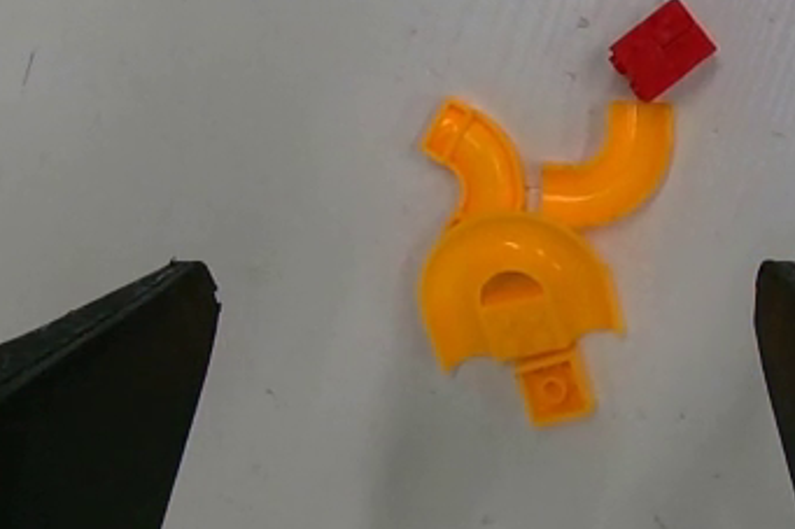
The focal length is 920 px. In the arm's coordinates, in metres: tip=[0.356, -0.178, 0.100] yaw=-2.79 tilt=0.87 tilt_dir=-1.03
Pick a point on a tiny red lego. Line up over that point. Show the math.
Tiny red lego: at (670, 43)
Where the gripper would land: (552, 238)
Error right in the picture ~ 0.028 m
Error up in the picture ~ 0.046 m
Picture right, in the arm's axes = (cos(yaw), sin(yaw)) = (cos(-2.79), sin(-2.79)) = (-0.939, -0.344)
Picture up, in the arm's axes = (-sin(yaw), cos(yaw)) = (0.344, -0.939)
Move = error right * picture right + error up * picture up = 0.028 * (-0.939, -0.344) + 0.046 * (0.344, -0.939) = (-0.010, -0.053) m
New position = tip + move = (0.356, -0.178) + (-0.010, -0.053) = (0.346, -0.231) m
Distance to move = sqrt((-0.010)**2 + (-0.053)**2) = 0.054 m
Already lined up (within 0.02 m)? 0.054 >= 0.02, so no
